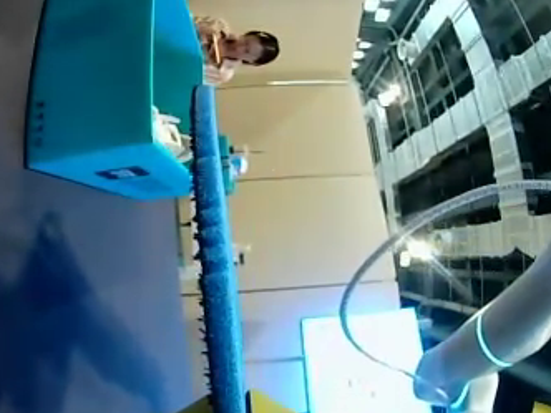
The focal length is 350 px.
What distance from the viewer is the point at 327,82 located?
279.0 cm

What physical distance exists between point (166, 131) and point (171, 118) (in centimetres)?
2.3

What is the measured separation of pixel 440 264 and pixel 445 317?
0.98 meters

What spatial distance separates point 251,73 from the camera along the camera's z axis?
264.6cm

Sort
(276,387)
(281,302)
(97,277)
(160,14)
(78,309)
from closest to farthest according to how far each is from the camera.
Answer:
(78,309) → (97,277) → (160,14) → (276,387) → (281,302)

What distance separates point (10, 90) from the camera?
255 millimetres

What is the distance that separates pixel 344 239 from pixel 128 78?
84.95 inches

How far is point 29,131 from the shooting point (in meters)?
0.28

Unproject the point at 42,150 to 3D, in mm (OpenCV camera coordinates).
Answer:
(-222, -63, 283)

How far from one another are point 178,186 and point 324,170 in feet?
6.79

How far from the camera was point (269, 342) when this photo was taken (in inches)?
81.18

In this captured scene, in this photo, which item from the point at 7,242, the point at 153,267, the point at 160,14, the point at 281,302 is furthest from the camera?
the point at 281,302

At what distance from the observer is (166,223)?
2.757ft

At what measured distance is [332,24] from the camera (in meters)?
2.29

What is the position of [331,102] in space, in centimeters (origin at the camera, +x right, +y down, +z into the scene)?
(45.3, -84.4, 271.8)

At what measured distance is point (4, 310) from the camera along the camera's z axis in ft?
0.74

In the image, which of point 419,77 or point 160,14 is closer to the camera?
point 160,14

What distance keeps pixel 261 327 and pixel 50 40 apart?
2.04 m

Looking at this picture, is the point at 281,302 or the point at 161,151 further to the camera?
the point at 281,302

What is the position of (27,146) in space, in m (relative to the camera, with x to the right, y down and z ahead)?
(-0.242, -0.069, 0.283)

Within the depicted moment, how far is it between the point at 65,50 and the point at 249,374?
81.55 inches

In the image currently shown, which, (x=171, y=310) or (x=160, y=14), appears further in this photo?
(x=171, y=310)

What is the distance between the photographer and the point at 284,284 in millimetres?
2212
